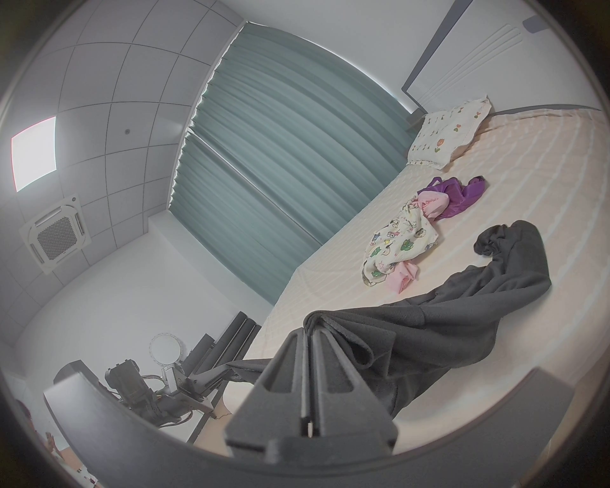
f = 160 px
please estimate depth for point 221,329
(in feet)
Its depth is about 7.4 feet.
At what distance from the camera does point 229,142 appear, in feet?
Looks like 5.7 feet.
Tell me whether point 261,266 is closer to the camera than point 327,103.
No
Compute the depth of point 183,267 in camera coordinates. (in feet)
The depth is 7.8 feet.
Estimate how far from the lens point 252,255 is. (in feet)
It's 8.2 feet away.
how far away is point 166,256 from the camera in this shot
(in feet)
7.5 feet.
